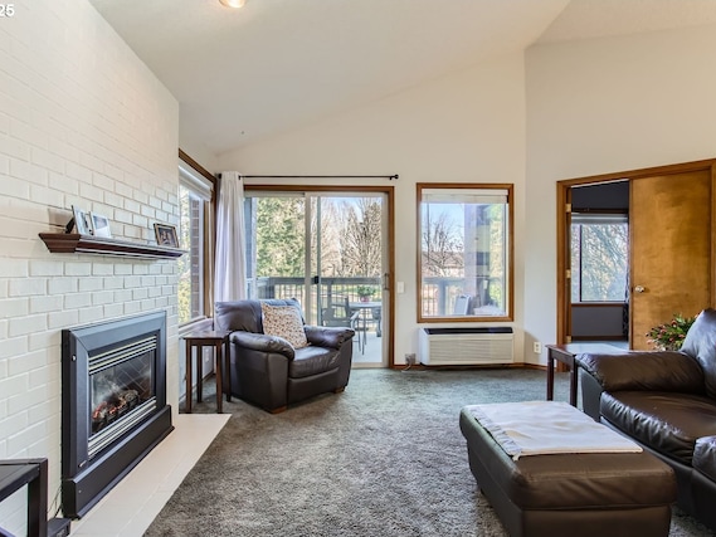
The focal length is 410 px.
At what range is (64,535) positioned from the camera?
1628 mm

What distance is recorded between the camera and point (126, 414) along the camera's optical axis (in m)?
2.25

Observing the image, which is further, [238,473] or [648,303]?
[648,303]

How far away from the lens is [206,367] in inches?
155

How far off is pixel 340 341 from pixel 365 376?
31.4 inches

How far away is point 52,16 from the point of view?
166 cm

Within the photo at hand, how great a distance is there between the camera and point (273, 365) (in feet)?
10.1

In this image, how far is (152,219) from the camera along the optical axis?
2629mm

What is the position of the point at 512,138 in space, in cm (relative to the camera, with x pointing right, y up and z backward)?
(172, 144, -452)

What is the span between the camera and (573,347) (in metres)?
3.09

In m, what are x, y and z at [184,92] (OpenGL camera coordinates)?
(-1.23, 1.24, -2.88)

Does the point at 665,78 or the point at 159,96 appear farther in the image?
the point at 665,78

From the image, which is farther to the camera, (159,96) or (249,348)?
(249,348)

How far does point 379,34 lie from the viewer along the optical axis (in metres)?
3.03

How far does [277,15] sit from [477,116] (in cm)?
281

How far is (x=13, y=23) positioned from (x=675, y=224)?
15.5 ft

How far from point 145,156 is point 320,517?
2241 millimetres

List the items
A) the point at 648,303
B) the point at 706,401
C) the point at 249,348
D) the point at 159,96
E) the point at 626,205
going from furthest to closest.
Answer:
the point at 626,205 > the point at 648,303 > the point at 249,348 > the point at 159,96 > the point at 706,401

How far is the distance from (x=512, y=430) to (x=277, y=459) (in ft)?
4.45

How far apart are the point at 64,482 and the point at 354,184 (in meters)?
3.49

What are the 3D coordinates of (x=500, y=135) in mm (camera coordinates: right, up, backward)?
(1580, 1483, -4512)

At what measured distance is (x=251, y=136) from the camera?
164 inches

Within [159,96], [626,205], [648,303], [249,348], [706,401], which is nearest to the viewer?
[706,401]
